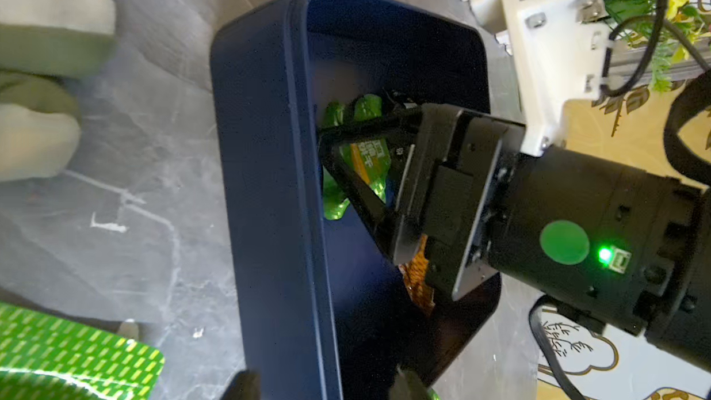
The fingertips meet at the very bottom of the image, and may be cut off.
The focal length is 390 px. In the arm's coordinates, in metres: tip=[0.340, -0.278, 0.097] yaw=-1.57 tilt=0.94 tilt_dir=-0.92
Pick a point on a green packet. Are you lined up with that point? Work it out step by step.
Green packet: pixel (34, 384)
Going straight down, the gripper lands at: (153, 315)
Offset right in the picture: about -0.040 m
Offset up in the picture: about -0.012 m
Picture right, in the arm's axes = (cos(yaw), sin(yaw)) = (cos(-1.57), sin(-1.57)) = (0.001, -1.000)
Picture up, in the arm's axes = (-sin(yaw), cos(yaw)) = (1.000, 0.001)
Move = offset right * picture right + offset up * picture up = -0.040 * (0.001, -1.000) + (-0.012) * (1.000, 0.001) = (-0.012, 0.040) m
Target = tip + move = (0.340, -0.278) + (-0.012, 0.040) = (0.328, -0.238) m
Length of the move = sqrt((-0.012)^2 + 0.040^2) = 0.042 m
Lined up (within 0.02 m)? 0.042 >= 0.02, so no
